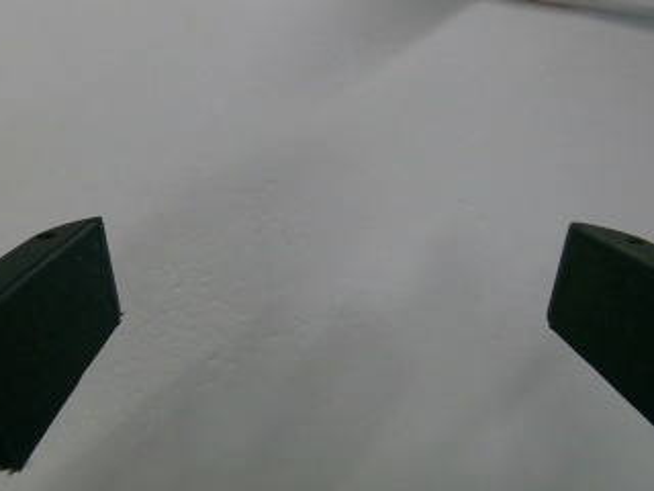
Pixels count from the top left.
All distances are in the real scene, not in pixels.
Operator: Say how far the spot at pixel (240, 453) is from the spot at pixel (170, 121). Round it. Tell me briefly.
Robot: They're about 13 cm apart.
Operator: how far away is the spot at pixel (170, 121) from the camera in this shot
Round it. Tell me briefly.
Robot: I'd estimate 17 cm.
Operator: Tell me which of the spot at pixel (460, 103) and the spot at pixel (240, 453) is more distant from the lens. Tell me briefly.
Robot: The spot at pixel (460, 103) is deeper.
Operator: the spot at pixel (317, 125) vs the spot at pixel (154, 363), which is further away
Tell me briefly.
Robot: The farther one is the spot at pixel (317, 125).
Operator: Of the spot at pixel (499, 352) and the spot at pixel (589, 134), which one is farther from the camera? Tell me briefly.
Robot: Probably the spot at pixel (589, 134).
